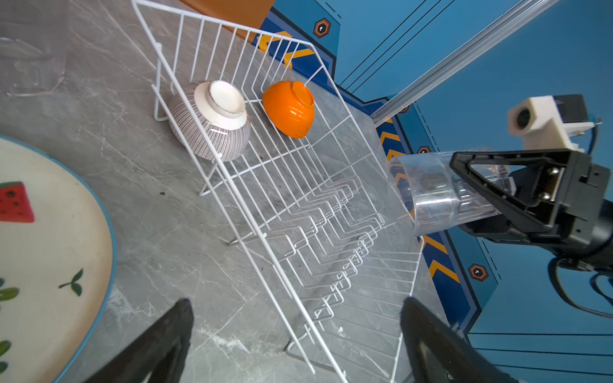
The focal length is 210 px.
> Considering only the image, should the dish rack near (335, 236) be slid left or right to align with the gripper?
Left
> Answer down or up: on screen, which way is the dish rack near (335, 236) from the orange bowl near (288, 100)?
Down
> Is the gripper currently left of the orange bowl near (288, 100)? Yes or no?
No
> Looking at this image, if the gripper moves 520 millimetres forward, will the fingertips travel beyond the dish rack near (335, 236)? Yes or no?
Yes
